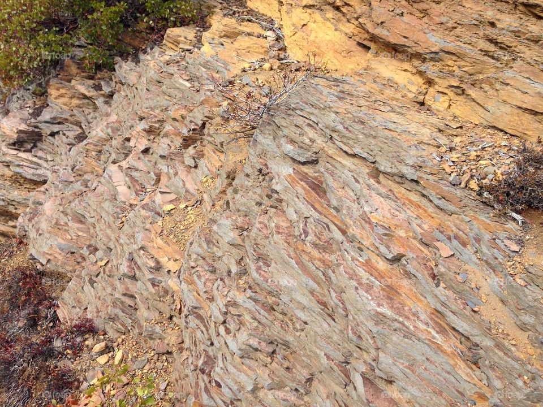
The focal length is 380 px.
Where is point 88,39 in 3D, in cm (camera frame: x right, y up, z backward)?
(-521, 468, -1094)

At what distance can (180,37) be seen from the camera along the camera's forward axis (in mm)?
9742

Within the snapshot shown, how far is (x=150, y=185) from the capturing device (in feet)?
29.2

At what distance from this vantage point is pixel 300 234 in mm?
5668

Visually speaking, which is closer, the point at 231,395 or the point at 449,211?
the point at 449,211

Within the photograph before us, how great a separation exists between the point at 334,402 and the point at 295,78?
561 cm

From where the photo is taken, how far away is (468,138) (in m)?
5.40

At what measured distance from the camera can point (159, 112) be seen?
30.2 ft

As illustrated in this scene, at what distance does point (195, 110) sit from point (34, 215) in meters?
6.65

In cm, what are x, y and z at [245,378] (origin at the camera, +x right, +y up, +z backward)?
(-40, -269, -591)

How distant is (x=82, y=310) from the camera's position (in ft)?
30.3

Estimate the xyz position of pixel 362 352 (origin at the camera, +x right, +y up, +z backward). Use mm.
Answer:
(1148, -1885, -4859)

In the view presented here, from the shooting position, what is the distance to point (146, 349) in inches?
315

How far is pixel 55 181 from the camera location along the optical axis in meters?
11.3

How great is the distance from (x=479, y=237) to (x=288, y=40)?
19.1 ft

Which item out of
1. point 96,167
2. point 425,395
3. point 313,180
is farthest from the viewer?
point 96,167

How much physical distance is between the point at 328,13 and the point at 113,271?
7093 mm

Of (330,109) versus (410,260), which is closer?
(410,260)

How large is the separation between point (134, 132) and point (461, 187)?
7509mm

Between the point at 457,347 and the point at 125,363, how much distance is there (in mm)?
6504

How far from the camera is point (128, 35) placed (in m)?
11.1

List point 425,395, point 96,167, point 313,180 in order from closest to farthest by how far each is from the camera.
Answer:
point 425,395 < point 313,180 < point 96,167

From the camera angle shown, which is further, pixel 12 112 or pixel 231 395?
pixel 12 112
